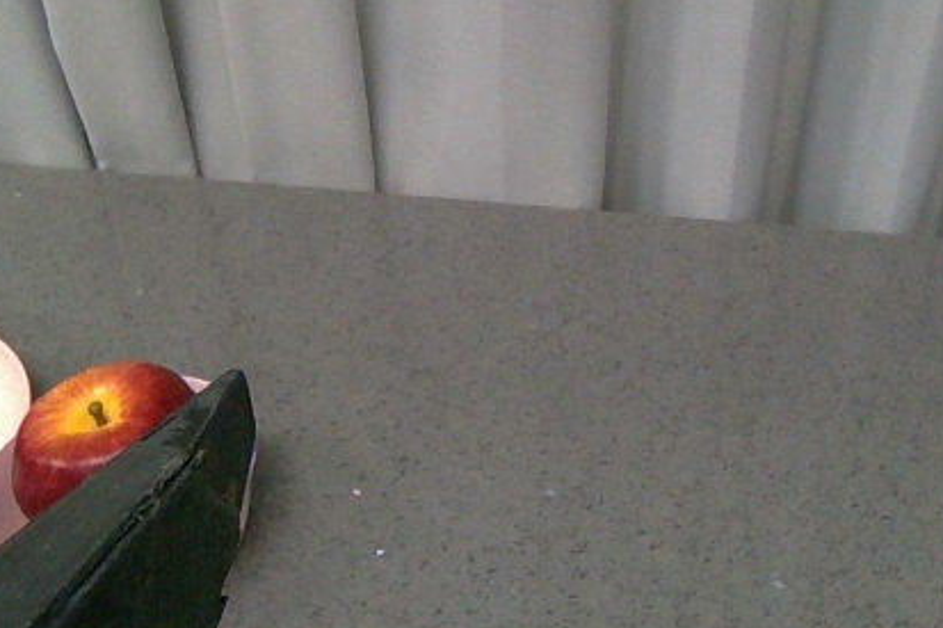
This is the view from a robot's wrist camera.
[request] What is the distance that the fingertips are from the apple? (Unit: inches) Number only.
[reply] 13.7
